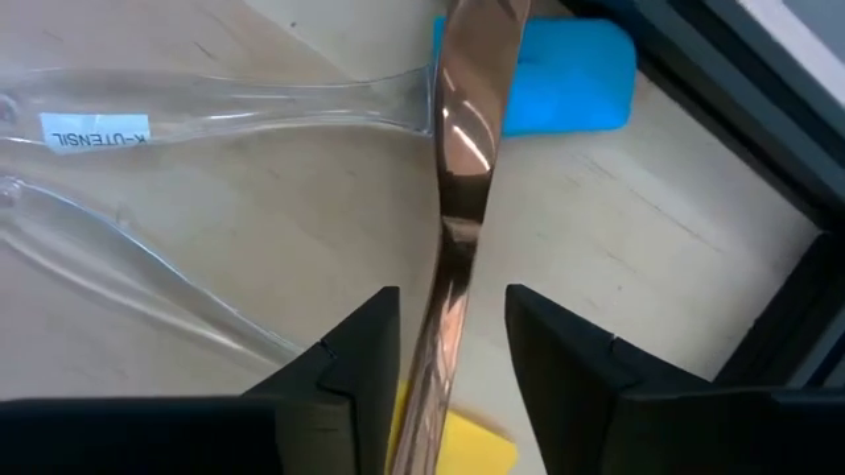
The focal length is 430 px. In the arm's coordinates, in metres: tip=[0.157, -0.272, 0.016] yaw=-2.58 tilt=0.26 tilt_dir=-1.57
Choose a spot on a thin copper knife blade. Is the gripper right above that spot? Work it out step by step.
Thin copper knife blade: pixel (456, 224)
Going straight down, the gripper lands at: (454, 296)
Gap right in the image ≈ 0.000 m
Gap up in the image ≈ 0.020 m
Image right, in the arm's axes = (cos(yaw), sin(yaw)) = (cos(-2.58), sin(-2.58)) = (-0.846, -0.533)
Image up, in the arm's axes = (-sin(yaw), cos(yaw)) = (0.533, -0.846)
Move = gap right × image right + gap up × image up = 0.000 × (-0.846, -0.533) + 0.020 × (0.533, -0.846) = (0.011, -0.017) m
Goal = tip + move = (0.157, -0.272) + (0.011, -0.017) = (0.168, -0.289) m
Distance to move = √(0.011² + (-0.017)²) = 0.02025 m
Lined up (within 0.02 m)? 0.02025 ≥ 0.02, so no
